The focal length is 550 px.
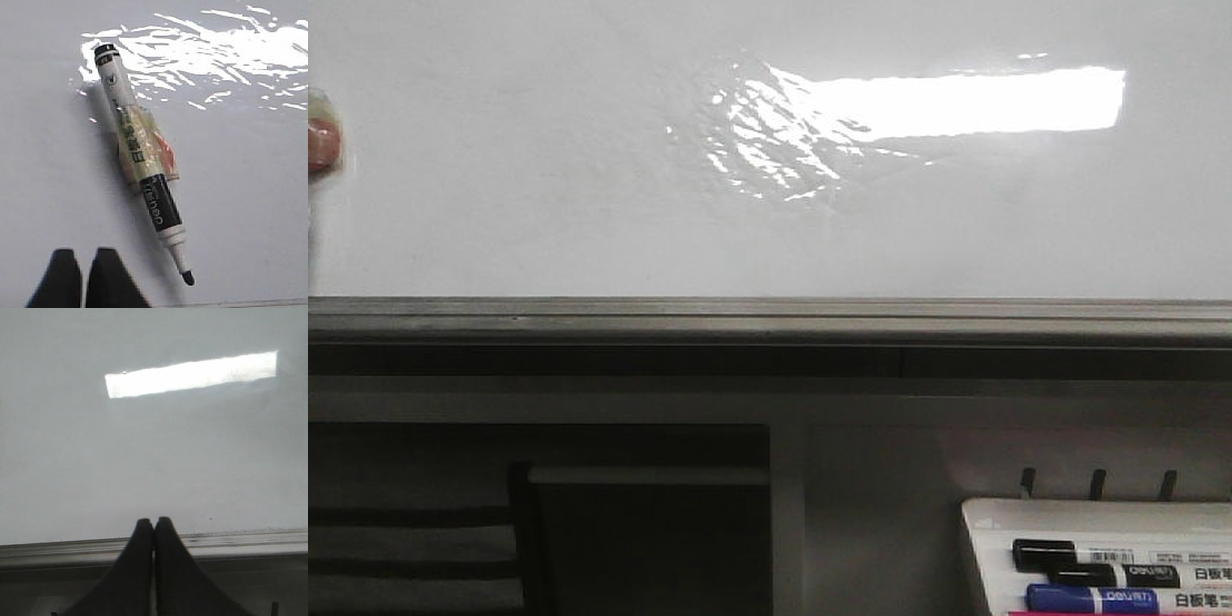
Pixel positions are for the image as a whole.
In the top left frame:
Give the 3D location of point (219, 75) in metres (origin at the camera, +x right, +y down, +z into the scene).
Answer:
(0.040, -0.049, 0.343)

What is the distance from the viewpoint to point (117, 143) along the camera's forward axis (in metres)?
0.318

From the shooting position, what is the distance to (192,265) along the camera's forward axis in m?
0.302

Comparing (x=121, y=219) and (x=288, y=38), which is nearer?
(x=121, y=219)

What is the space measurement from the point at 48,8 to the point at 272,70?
0.477ft

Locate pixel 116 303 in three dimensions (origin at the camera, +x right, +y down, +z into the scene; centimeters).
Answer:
(-0.6, 2.4, 8.9)

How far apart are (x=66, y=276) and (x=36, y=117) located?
0.748 feet

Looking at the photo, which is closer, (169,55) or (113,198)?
(113,198)

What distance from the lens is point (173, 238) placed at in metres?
0.283

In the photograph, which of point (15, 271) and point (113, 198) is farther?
point (113, 198)

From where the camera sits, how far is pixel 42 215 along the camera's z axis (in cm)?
29.7

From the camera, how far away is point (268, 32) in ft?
1.177

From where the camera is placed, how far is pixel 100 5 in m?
0.347

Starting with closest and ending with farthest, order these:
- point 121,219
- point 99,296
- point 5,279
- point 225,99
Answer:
point 99,296, point 5,279, point 121,219, point 225,99

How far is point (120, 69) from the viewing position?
30.2 cm

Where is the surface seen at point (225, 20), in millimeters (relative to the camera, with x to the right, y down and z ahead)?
(45, -85, 357)

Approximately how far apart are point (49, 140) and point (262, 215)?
0.127 meters

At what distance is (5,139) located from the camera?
307mm

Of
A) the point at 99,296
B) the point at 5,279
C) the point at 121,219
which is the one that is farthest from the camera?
the point at 121,219

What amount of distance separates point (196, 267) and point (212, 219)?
2.8 centimetres

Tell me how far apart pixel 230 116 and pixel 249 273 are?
0.091m

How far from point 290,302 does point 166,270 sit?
0.220 ft

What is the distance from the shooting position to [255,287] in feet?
1.000
